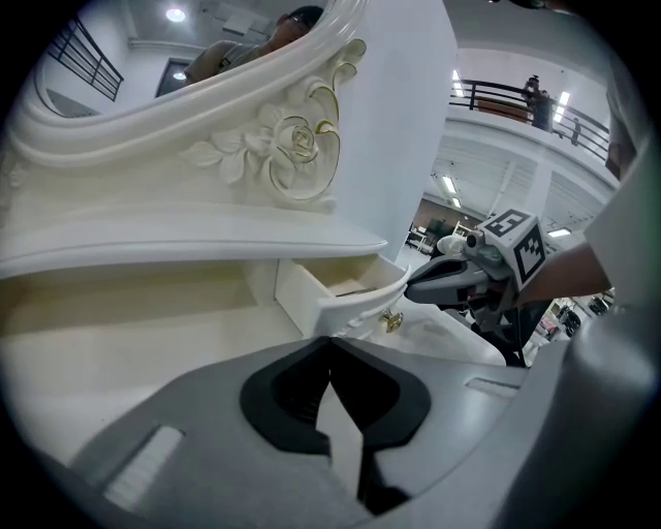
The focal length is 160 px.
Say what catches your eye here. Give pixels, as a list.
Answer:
- drawer (346, 300)

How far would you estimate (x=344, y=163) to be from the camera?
10.32 inches

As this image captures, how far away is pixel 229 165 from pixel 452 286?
30.4 cm

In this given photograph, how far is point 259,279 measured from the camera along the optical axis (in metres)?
0.16

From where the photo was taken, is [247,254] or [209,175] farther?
[209,175]

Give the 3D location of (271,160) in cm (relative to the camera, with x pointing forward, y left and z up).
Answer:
(17.7, 7.8, 13.4)

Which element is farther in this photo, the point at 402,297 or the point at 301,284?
the point at 402,297

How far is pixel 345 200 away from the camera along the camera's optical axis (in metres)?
0.32

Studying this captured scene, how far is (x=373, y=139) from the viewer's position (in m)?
0.28

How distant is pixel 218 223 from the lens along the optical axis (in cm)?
10.9

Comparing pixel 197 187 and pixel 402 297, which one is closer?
pixel 197 187

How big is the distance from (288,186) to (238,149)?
0.09m

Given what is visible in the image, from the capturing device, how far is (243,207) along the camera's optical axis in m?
0.18

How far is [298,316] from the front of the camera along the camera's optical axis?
0.456 ft

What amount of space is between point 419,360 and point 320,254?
0.338ft

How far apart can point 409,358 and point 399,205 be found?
544 millimetres

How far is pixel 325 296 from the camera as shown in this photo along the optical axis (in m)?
0.12

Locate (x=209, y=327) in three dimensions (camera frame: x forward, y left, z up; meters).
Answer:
(0.119, 0.115, -0.062)
